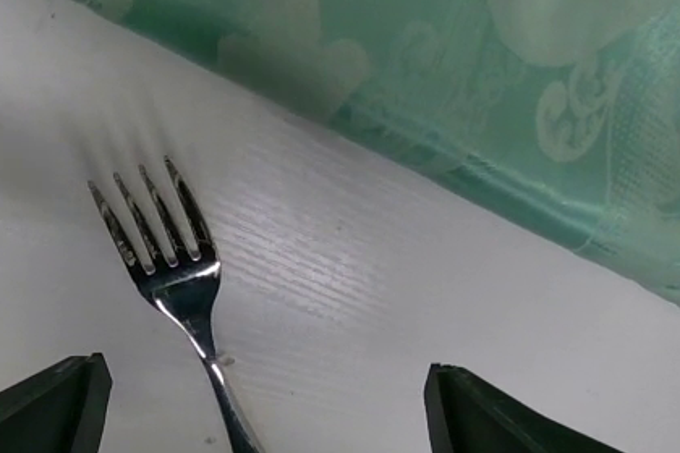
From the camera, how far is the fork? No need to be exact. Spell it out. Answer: nineteen centimetres
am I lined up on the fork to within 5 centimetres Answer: yes
